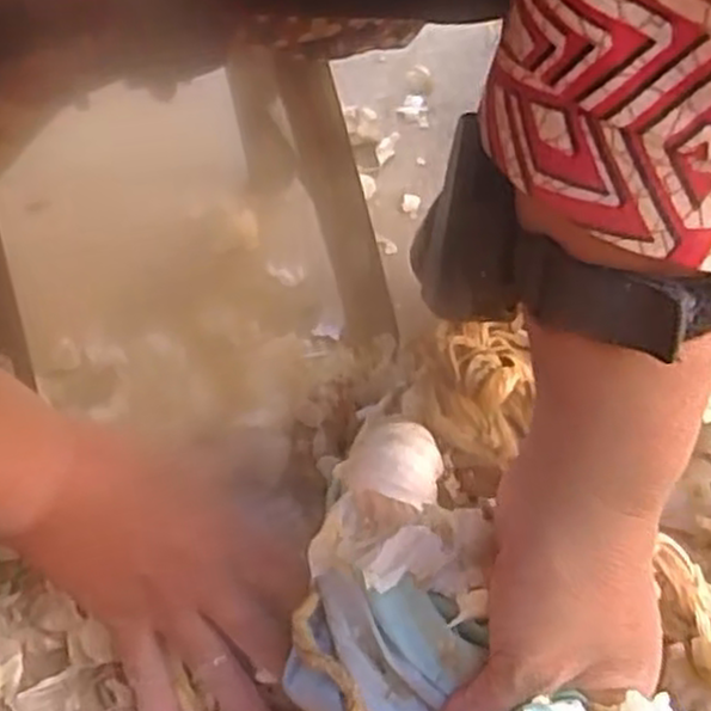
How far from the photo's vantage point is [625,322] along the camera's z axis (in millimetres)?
253

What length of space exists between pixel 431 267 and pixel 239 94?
1.213 ft

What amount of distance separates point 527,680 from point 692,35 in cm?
19.7

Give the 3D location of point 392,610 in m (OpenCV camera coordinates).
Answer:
(0.014, 0.098, 0.342)

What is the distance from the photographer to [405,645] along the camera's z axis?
337mm

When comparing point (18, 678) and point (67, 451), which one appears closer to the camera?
point (67, 451)

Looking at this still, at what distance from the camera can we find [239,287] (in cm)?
60.6

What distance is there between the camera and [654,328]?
246 millimetres

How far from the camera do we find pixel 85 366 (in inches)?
21.89

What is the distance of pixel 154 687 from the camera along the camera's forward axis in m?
0.407

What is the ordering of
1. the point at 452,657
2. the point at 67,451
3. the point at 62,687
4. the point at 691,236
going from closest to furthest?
the point at 691,236 < the point at 452,657 < the point at 67,451 < the point at 62,687

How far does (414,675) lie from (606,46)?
22.8 cm

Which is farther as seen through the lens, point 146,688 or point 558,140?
point 146,688

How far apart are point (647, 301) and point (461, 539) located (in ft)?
0.457

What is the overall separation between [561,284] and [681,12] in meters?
0.081

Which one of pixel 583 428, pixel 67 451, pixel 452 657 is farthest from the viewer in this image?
pixel 67 451

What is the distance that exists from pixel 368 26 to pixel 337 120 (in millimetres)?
57

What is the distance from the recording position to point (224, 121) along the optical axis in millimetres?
650

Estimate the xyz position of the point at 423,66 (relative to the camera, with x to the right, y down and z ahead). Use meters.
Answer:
(0.055, -0.230, 0.744)

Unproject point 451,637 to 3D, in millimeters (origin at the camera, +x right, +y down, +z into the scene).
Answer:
(36, 105, 330)

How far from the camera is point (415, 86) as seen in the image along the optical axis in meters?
0.738

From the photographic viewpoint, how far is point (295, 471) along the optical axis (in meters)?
0.486

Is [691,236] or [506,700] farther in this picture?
[506,700]
